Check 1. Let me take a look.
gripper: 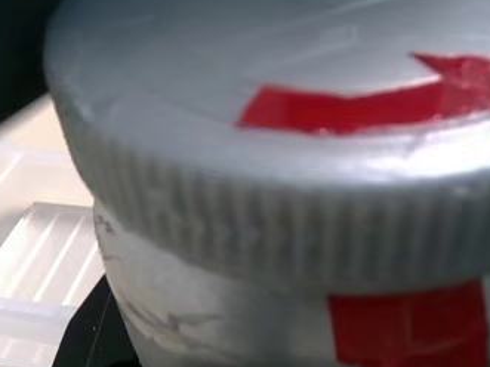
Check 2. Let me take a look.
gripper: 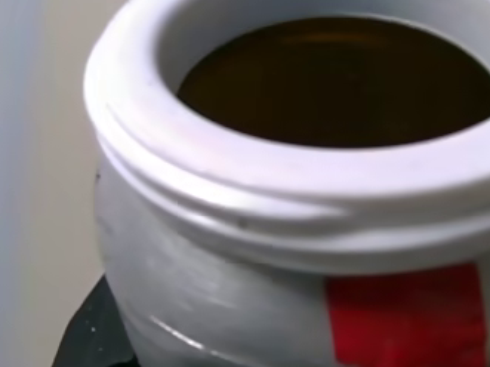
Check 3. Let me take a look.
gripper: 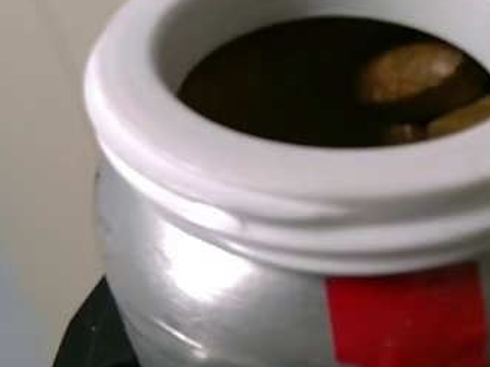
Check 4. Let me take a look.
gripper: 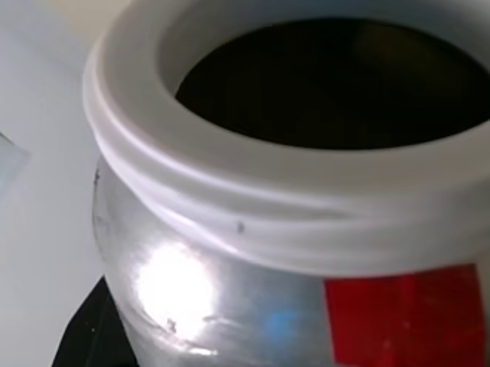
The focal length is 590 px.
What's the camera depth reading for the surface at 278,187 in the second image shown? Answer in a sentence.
The surface at 278,187 in the second image shown sits 0.051 m from the camera.
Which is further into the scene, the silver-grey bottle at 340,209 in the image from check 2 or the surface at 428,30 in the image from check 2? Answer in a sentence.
Given the silver-grey bottle at 340,209 in the image from check 2 and the surface at 428,30 in the image from check 2, the farther one from the lens is the surface at 428,30 in the image from check 2.
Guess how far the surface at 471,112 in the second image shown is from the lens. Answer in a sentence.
Relative to the camera, the surface at 471,112 in the second image shown sits at a depth of 0.076 m.
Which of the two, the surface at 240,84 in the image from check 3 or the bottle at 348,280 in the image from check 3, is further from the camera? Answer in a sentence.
Between the surface at 240,84 in the image from check 3 and the bottle at 348,280 in the image from check 3, the greater distance from the camera belongs to the surface at 240,84 in the image from check 3.
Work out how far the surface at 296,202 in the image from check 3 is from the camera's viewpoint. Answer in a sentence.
The camera sees the surface at 296,202 in the image from check 3 at a depth of 0.052 m.
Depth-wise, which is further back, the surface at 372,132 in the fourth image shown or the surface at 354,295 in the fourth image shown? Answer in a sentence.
When the surface at 372,132 in the fourth image shown and the surface at 354,295 in the fourth image shown are compared by camera distance, the farther is the surface at 372,132 in the fourth image shown.
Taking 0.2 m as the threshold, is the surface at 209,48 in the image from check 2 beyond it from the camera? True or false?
False
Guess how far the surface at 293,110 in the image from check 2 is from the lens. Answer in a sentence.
The distance from the camera to the surface at 293,110 in the image from check 2 comes out to 0.084 m.
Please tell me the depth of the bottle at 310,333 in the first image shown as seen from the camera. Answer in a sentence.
Looking through the camera, the bottle at 310,333 in the first image shown is about 0.058 m away.
